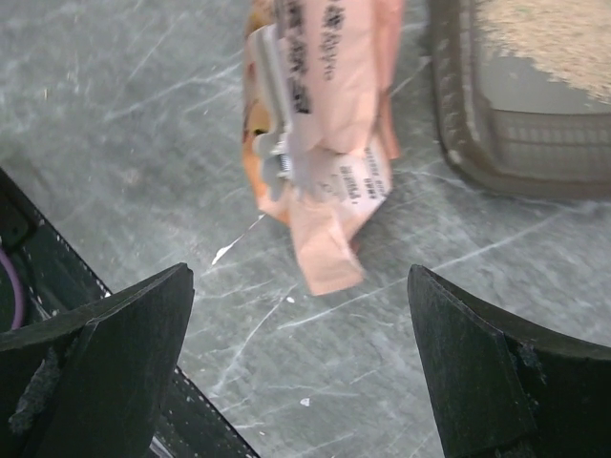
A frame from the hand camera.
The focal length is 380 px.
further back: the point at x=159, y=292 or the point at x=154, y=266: point at x=154, y=266
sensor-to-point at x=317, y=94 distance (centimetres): 26.7
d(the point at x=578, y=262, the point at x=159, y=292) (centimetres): 42.7
